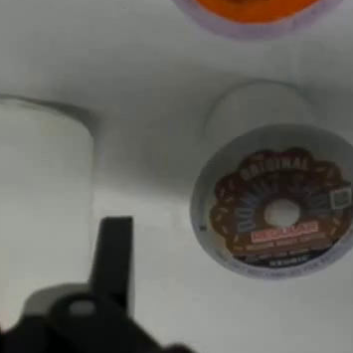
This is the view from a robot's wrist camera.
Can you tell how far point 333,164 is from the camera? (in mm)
I'd estimate 192 millimeters.
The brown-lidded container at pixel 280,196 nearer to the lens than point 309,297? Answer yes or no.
Yes.
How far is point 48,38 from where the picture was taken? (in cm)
Point 48,38 sits about 22.2 centimeters away.
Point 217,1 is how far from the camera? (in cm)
I'd estimate 17.1 centimeters.
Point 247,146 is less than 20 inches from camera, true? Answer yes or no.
Yes.
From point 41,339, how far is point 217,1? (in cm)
My estimate is 9.1 centimeters.
